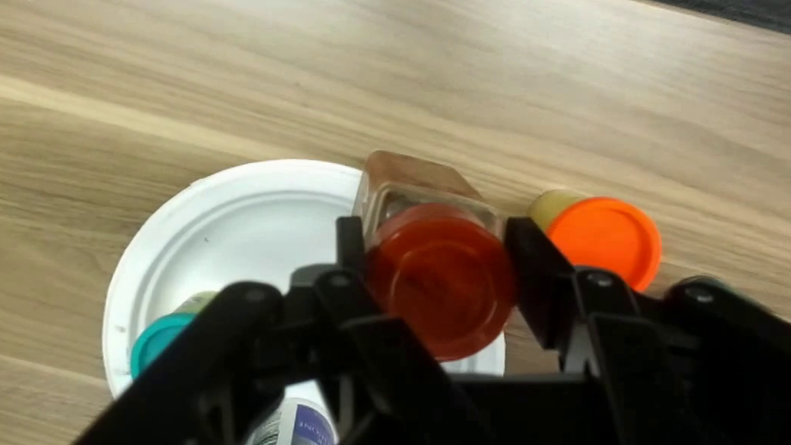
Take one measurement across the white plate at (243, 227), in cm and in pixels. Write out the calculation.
True size ≈ 16.0 cm
Edge pixels: (103, 321), (351, 168)
Apparent size = √((351 − 103)² + (321 − 168)²) = 291 px
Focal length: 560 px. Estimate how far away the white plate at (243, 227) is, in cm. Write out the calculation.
Distance from the camera = focal length × true size / apparent size = 560 × 16.0 / 291 = 30.8 cm
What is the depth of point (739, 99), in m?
0.290
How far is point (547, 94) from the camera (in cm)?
29.3
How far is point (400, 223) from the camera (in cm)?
16.0
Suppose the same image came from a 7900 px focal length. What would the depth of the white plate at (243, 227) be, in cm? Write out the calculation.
Distance from the camera = focal length × true size / apparent size = 7900 × 16.0 / 291 = 434.4 cm
